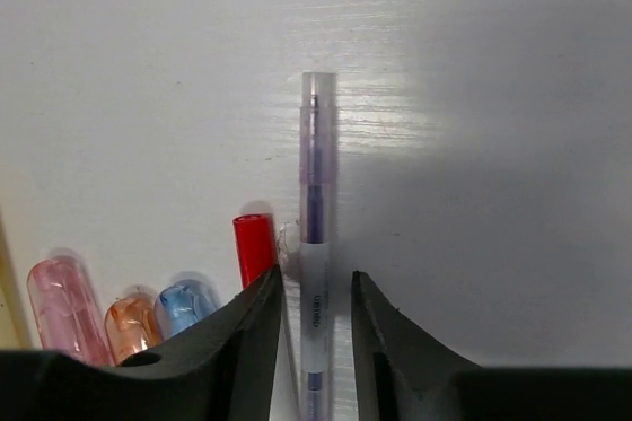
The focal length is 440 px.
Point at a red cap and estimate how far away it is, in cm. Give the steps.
Position in the image: (254, 230)
Opposite edges: (237, 252), (274, 246)
Size in the image = √((274 − 237)² + (252 − 246)²) = 37 px
Physical size ≈ 1.3 cm
Depth = focal length × physical size ÷ size in the image = 440 × 1.3 ÷ 37 = 15.5 cm
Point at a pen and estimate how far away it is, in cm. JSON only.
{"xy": [317, 128], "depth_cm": 14.0}
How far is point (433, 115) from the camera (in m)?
0.131
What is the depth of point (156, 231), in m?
0.165
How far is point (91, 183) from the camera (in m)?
0.166
